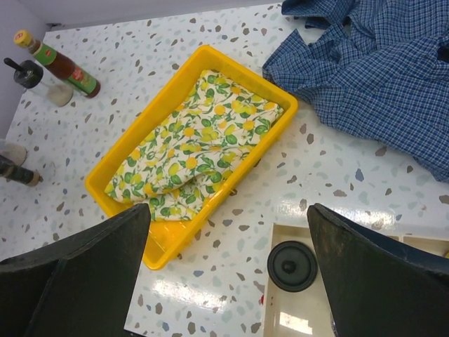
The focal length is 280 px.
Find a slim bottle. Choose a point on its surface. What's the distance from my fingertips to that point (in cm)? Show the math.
Where the fingertips would meet: pixel (227, 206), depth: about 14.9 cm
Slim bottle: pixel (58, 63), depth: about 58.5 cm
Ahead = object depth - fingertip depth = 58.5 - 14.9 = 43.6 cm
Right of the fingertips: about -36.7 cm
Down from the fingertips: about -25.2 cm
Straight-line distance = sqrt(ahead^2 + right^2 + down^2) = sqrt(43.6^2 + (-36.7)^2 + (-25.2)^2) = 62.3 cm
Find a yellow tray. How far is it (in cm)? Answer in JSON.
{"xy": [169, 236], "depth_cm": 51.9}
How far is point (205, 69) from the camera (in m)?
0.572
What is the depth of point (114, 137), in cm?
63.2
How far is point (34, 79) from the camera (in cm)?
62.4
